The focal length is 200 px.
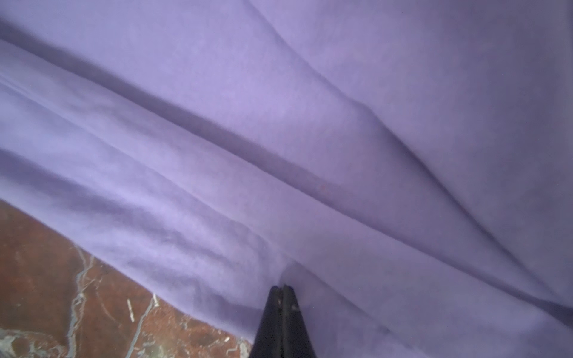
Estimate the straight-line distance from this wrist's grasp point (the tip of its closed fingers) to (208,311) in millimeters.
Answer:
38

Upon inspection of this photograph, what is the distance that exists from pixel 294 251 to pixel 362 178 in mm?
41

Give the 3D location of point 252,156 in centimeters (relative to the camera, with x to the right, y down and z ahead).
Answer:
(-1.2, -0.9, 8.7)

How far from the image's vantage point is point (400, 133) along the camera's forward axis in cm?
7.7

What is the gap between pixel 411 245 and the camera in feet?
0.282

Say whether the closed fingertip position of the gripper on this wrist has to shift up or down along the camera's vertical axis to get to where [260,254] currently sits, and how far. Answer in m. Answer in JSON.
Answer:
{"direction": "up", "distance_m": 0.018}

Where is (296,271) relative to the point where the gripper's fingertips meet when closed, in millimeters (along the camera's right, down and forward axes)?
(9, -10, 1)

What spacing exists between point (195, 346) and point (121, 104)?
130mm

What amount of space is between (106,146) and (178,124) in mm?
35

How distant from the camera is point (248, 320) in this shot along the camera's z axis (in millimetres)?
102

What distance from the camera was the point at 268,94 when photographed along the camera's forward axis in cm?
8.2

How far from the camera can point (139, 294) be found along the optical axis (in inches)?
4.65

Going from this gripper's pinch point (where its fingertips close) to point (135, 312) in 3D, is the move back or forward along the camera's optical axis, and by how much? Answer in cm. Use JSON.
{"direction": "forward", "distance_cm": 2.8}

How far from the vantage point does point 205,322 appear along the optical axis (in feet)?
0.349

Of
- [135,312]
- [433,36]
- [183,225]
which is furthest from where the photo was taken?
[135,312]

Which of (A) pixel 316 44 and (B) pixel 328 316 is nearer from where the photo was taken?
(A) pixel 316 44

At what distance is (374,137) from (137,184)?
10.5cm

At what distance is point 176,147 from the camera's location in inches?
3.23

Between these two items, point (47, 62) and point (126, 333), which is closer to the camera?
point (47, 62)

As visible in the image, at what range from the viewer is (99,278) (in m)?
0.119

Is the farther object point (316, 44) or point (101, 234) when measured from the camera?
point (101, 234)

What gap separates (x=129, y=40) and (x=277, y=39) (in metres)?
0.061

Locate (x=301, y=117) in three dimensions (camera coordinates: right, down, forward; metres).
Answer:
(0.009, -0.024, 0.082)

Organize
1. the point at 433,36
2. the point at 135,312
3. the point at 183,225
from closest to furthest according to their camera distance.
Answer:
the point at 433,36 < the point at 183,225 < the point at 135,312

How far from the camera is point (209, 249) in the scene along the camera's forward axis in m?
0.097

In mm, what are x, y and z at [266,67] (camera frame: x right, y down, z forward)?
(-5, -42, 80)
